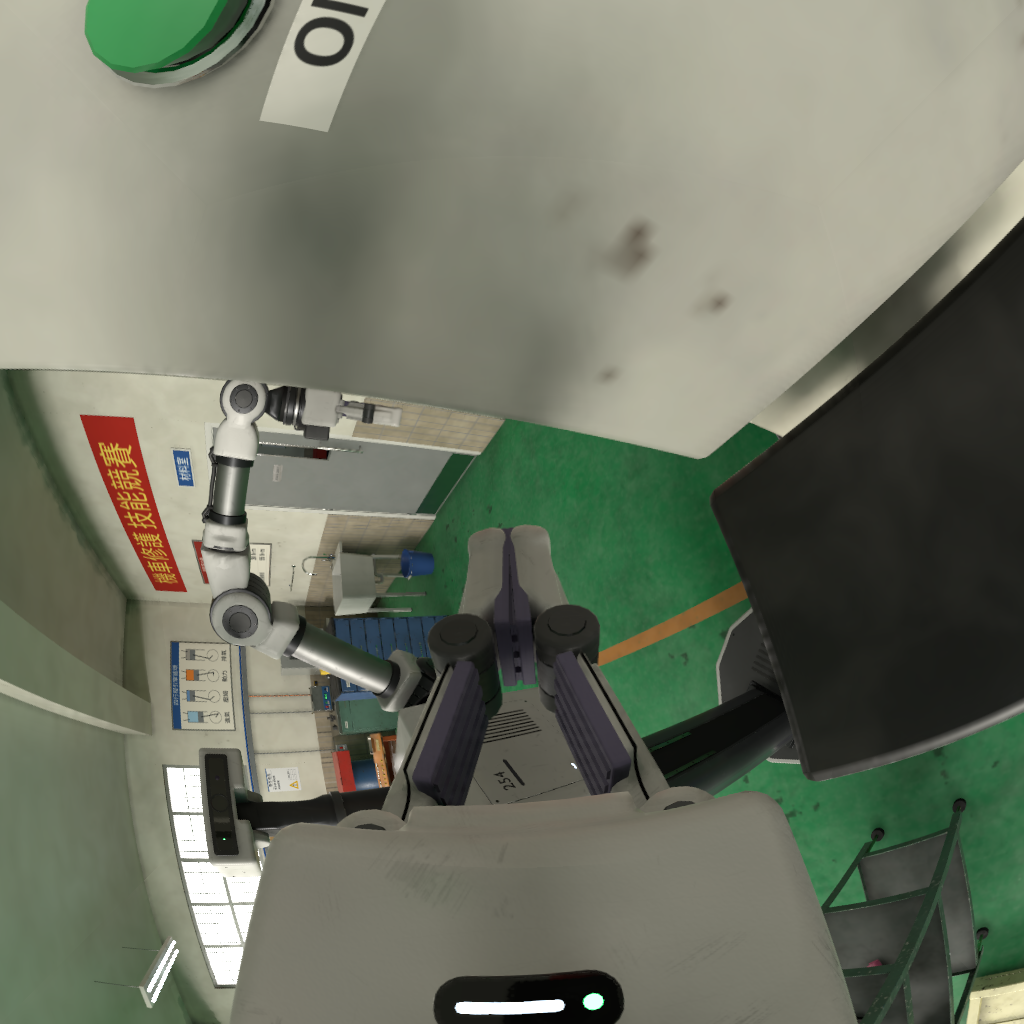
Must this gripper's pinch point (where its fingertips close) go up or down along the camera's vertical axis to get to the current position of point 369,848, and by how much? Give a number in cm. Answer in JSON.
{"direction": "down", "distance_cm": 2.0}

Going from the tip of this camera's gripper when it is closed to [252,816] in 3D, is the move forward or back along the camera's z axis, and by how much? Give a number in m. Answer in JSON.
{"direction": "forward", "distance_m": 0.274}

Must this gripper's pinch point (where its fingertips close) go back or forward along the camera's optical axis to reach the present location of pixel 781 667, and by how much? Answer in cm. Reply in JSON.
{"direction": "forward", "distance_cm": 2.8}

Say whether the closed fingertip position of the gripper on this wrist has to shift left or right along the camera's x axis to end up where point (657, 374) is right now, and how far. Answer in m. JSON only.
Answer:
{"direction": "right", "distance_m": 0.043}

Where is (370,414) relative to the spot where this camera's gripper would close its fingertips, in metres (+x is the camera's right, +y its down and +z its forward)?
(-0.186, -0.149, 0.430)

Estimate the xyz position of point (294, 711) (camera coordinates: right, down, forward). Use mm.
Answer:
(-2725, 2499, 4849)

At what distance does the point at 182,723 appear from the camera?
4.009m

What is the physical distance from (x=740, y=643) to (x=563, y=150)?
1.547m

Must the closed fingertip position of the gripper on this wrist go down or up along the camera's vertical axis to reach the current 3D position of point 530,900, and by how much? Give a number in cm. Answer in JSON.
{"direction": "down", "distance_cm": 2.2}

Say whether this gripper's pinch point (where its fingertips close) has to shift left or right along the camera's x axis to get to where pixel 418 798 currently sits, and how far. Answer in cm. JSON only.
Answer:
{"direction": "left", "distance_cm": 1.7}

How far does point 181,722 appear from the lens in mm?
4008

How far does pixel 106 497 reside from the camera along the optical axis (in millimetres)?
2717

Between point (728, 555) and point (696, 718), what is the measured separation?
81.3 cm

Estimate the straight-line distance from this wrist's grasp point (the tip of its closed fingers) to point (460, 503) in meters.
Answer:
3.743

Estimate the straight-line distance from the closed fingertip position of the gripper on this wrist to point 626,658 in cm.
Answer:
216.3

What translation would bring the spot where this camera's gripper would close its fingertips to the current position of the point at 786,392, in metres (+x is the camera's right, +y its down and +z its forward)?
(0.293, -0.149, 0.277)

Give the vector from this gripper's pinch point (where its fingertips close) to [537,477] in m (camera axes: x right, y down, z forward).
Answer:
(0.162, -0.241, 2.734)

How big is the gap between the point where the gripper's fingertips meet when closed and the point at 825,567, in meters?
0.126

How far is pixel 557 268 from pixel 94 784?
207.69 inches

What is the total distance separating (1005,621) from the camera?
83mm
